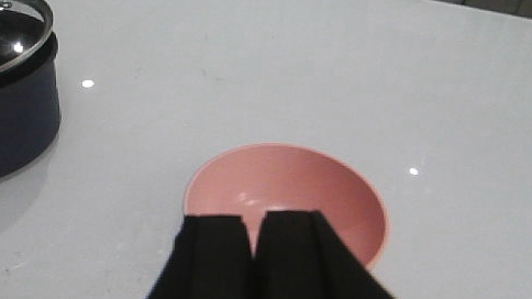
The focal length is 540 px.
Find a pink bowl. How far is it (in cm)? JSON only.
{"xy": [250, 180], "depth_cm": 40.8}
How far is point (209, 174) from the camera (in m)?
0.384
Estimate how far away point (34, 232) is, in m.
0.394
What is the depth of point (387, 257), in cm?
39.8
